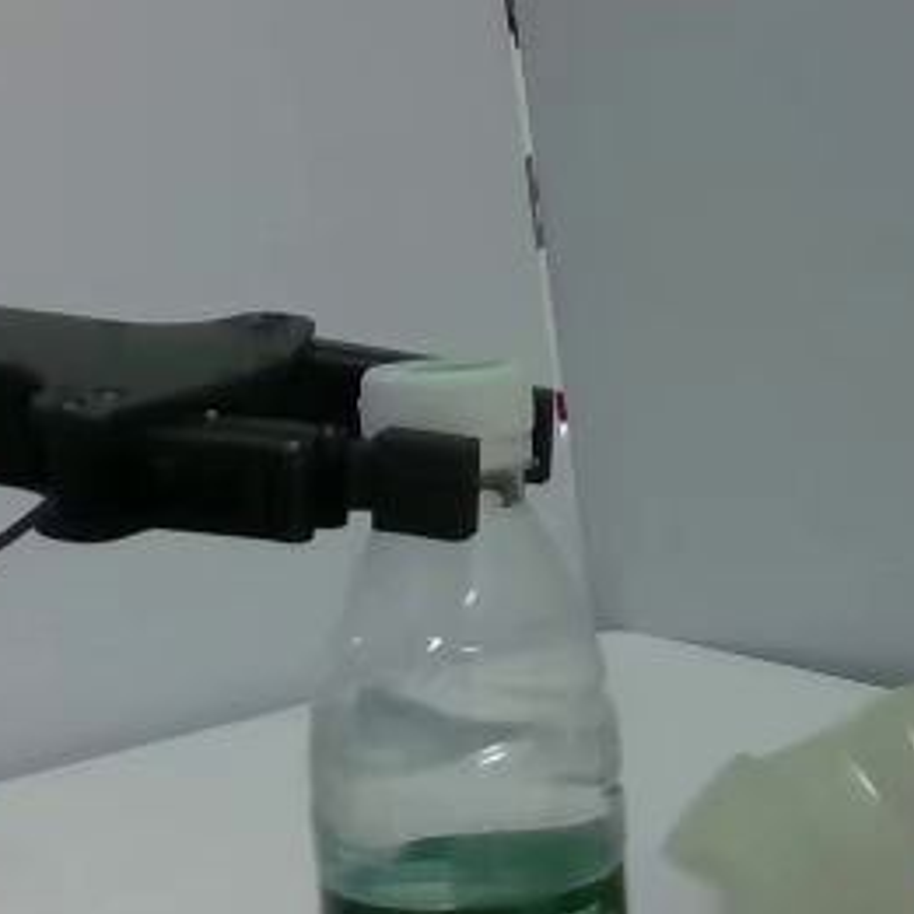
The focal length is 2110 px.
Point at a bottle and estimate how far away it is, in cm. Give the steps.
Pixel: (460, 723)
Opposite edges: (318, 829), (622, 816)
Apparent size = sqrt((622 - 318)^2 + (829 - 816)^2) = 304 px
Physical size ≈ 5.7 cm
Distance = focal length * physical size / apparent size = 2110 * 5.7 / 304 = 39.6 cm
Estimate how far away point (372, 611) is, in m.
0.398
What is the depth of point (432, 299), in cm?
96.2
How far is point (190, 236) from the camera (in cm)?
90.2
